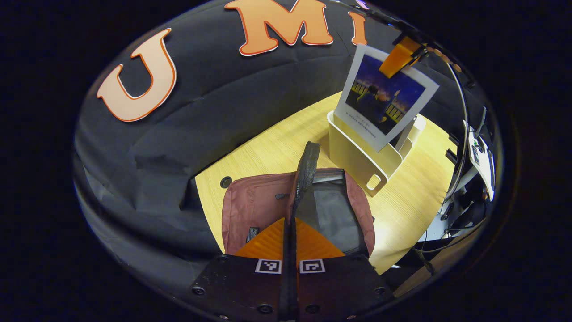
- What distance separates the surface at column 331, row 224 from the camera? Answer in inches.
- 11.6 in or so.
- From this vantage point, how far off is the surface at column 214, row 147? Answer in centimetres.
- Close to 49.6 cm.
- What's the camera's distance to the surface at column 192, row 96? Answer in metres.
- Around 0.290 m.
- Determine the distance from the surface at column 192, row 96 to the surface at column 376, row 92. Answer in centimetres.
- The distance is about 43.9 cm.
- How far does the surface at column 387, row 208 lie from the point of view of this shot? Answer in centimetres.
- That's 33.4 cm.
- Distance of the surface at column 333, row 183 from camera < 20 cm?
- No
